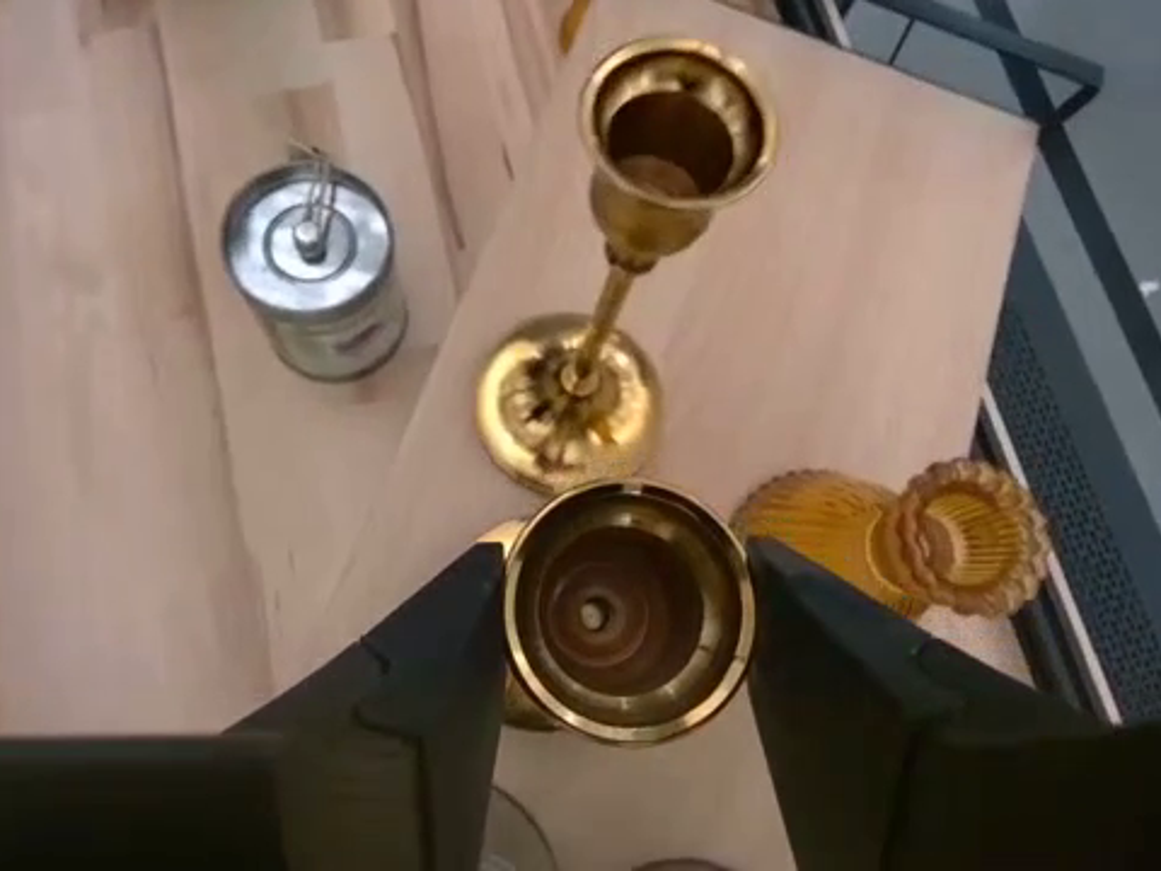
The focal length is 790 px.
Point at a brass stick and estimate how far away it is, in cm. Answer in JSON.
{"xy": [630, 606], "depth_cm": 11.2}
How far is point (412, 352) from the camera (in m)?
0.434
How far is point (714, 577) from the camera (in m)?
0.105
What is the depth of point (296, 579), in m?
0.397
